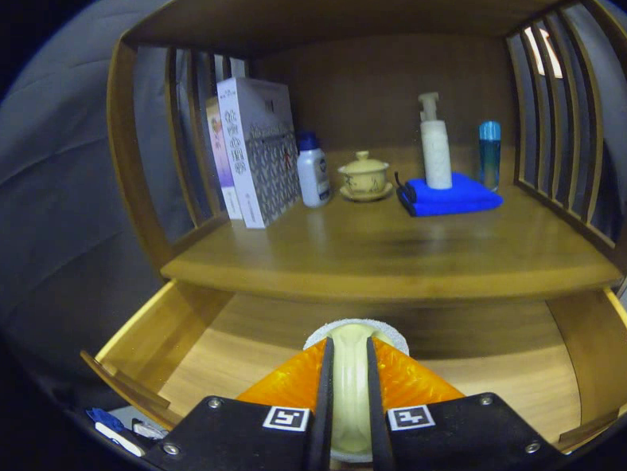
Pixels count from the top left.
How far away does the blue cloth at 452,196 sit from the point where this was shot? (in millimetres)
315

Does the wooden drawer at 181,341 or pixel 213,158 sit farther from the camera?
pixel 213,158

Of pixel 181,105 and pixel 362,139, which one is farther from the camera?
pixel 362,139

